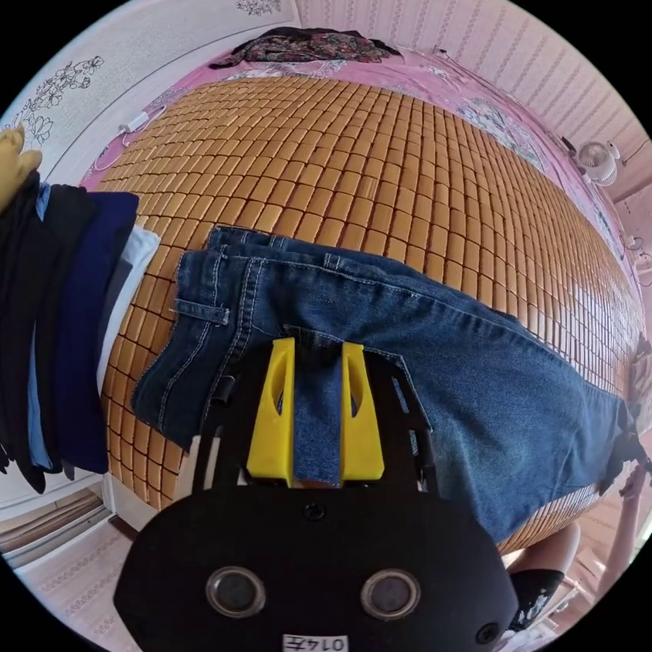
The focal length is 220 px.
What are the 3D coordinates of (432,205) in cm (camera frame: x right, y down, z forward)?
(12.6, -14.4, 22.0)

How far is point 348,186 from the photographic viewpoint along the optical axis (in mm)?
216

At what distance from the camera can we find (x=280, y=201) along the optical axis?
21.0 centimetres

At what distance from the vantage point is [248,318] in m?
0.160

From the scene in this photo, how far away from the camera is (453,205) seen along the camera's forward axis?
0.220 m

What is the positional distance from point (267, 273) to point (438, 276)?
16.3cm

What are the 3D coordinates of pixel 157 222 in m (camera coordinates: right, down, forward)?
(-0.204, -0.131, 0.202)

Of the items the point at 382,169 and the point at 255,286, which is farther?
the point at 382,169

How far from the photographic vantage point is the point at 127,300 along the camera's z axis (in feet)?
0.575

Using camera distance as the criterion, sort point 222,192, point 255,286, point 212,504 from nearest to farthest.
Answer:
point 212,504, point 255,286, point 222,192

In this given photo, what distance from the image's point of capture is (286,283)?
16.5cm

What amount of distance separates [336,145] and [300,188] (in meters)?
0.098

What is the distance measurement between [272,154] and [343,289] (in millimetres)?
218

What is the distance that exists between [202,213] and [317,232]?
0.447 feet

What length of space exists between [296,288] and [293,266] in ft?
0.059

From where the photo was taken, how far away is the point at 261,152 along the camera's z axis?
22.7 cm

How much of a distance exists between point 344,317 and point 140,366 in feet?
0.694

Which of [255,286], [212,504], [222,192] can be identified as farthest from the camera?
[222,192]

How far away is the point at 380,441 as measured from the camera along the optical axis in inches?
2.64

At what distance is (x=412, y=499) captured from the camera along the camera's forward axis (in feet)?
0.145

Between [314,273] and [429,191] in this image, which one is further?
[429,191]

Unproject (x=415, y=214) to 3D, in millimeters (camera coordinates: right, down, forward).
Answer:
(99, -124, 213)

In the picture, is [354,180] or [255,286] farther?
[354,180]
